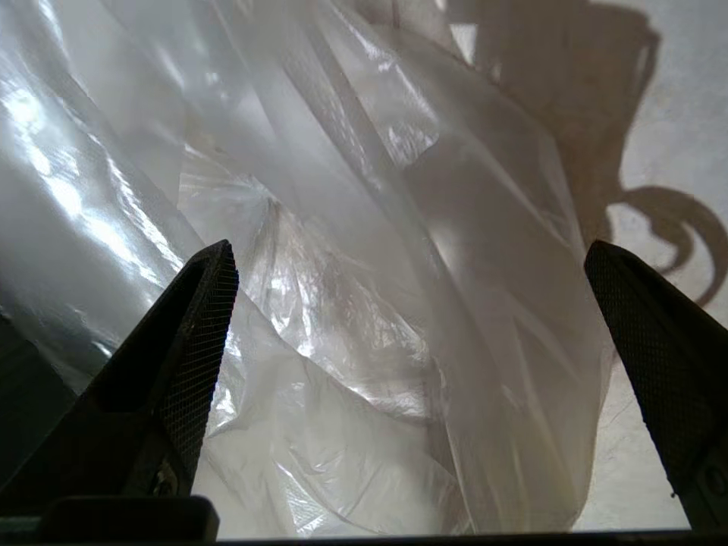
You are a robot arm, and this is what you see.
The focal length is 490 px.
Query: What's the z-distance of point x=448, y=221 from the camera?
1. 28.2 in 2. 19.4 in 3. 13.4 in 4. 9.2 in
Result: 4.
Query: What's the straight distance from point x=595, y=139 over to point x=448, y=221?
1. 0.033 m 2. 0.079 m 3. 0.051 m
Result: 2.
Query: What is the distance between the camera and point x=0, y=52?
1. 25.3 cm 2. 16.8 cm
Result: 1.
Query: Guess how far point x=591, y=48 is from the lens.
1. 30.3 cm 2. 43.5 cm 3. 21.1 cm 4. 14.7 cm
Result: 3.
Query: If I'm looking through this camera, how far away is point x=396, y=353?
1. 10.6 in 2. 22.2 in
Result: 1.
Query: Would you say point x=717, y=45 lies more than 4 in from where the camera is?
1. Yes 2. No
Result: 1.
